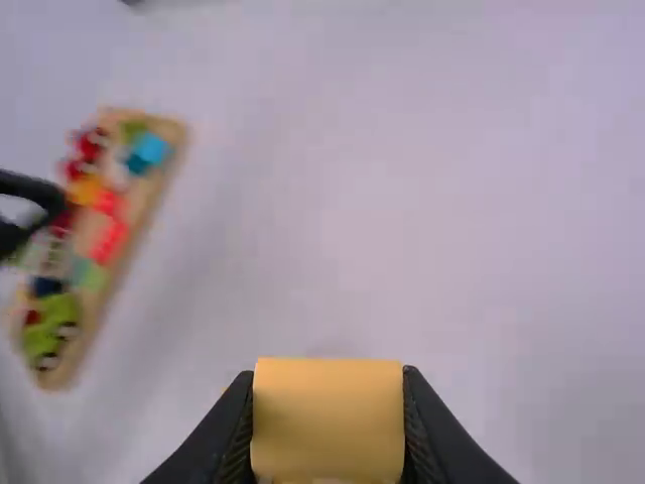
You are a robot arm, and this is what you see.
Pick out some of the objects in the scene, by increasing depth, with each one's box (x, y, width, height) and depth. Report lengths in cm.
blue block: [132, 132, 39, 34]; 49.0 cm
green toy car: [22, 292, 58, 80]; 49.8 cm
red block: [91, 219, 37, 46]; 50.6 cm
wooden puzzle board: [6, 108, 181, 282]; 51.2 cm
blue block: [126, 154, 25, 21]; 51.5 cm
blue block: [72, 256, 19, 30]; 51.6 cm
blue block: [30, 276, 37, 22]; 52.9 cm
red block: [94, 190, 26, 26]; 52.9 cm

